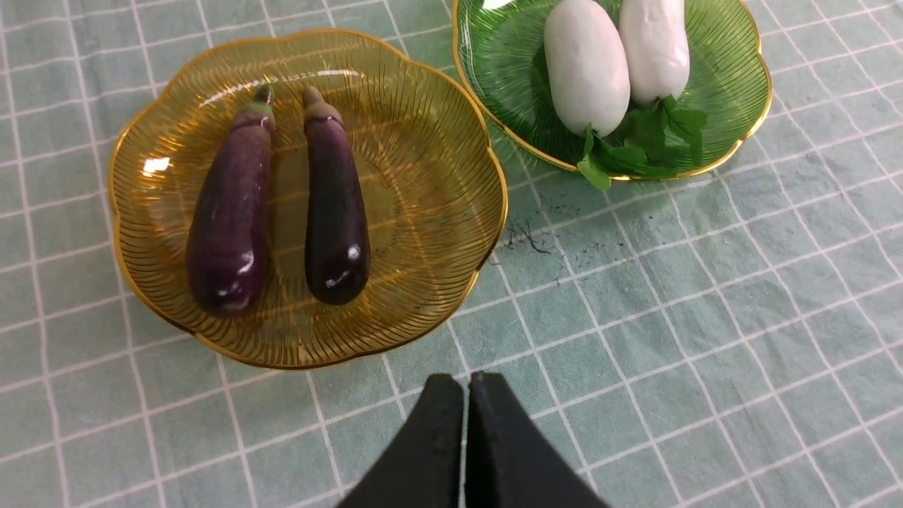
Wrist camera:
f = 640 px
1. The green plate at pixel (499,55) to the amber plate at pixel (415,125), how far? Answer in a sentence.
The distance from the green plate at pixel (499,55) to the amber plate at pixel (415,125) is 10.1 cm.
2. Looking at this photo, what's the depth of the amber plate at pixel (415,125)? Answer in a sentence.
The amber plate at pixel (415,125) has a depth from the camera of 47.5 cm.
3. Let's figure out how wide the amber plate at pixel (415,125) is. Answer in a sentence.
The estimated width of the amber plate at pixel (415,125) is 24.5 cm.
